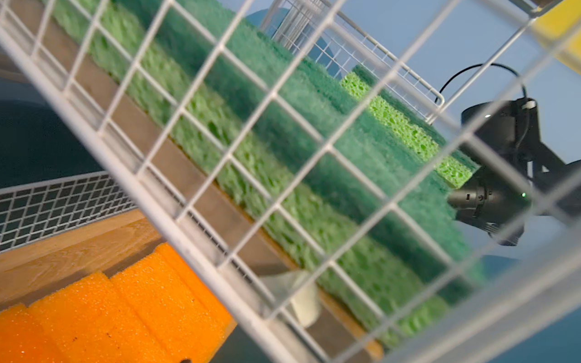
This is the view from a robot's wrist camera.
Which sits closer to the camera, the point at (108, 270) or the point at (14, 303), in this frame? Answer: point at (14, 303)
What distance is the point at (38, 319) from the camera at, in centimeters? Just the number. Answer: 21.1
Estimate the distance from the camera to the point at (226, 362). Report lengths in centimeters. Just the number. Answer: 31.7
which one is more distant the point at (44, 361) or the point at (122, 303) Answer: point at (122, 303)
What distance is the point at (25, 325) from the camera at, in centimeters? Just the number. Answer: 20.2
